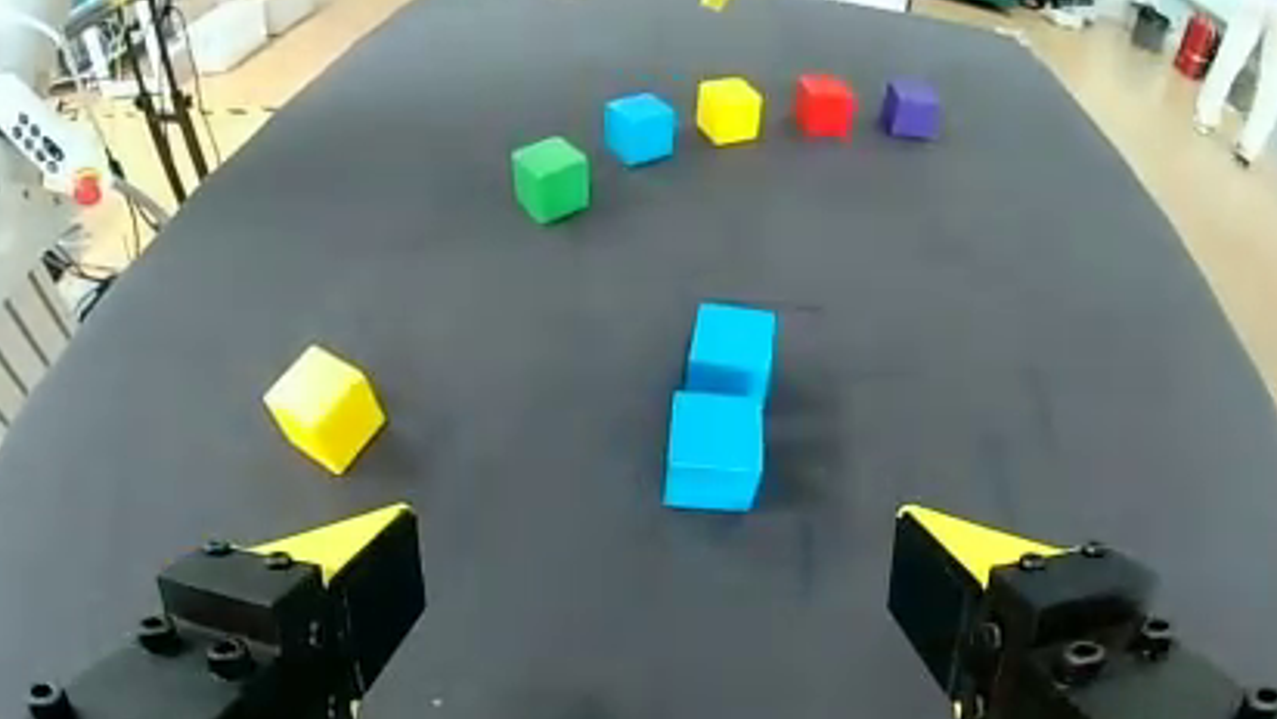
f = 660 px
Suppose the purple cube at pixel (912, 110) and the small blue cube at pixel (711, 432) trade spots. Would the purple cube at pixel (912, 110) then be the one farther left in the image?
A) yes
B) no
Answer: A)
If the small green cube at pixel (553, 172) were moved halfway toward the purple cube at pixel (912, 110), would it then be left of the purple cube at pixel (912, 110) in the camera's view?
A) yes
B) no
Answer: A)
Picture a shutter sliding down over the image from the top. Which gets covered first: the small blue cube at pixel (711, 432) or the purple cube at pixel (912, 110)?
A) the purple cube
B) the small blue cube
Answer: A)
